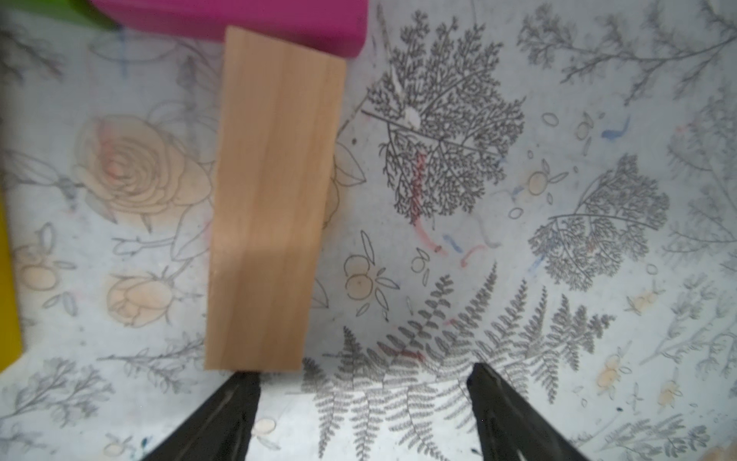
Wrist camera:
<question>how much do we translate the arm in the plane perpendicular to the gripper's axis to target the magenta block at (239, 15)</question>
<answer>3.0 cm left; 10.3 cm up</answer>
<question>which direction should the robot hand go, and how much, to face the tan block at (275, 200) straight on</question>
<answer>2.5 cm left; 6.3 cm up</answer>
